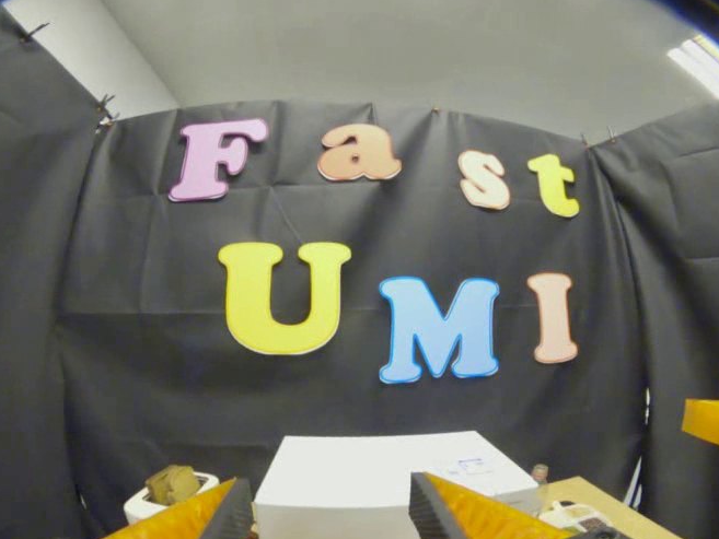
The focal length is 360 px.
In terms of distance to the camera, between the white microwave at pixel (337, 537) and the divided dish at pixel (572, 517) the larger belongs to the divided dish.
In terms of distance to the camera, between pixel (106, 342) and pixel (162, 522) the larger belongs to pixel (106, 342).
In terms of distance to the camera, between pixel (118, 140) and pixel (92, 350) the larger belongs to pixel (118, 140).
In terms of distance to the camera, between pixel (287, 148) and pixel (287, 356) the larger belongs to pixel (287, 148).
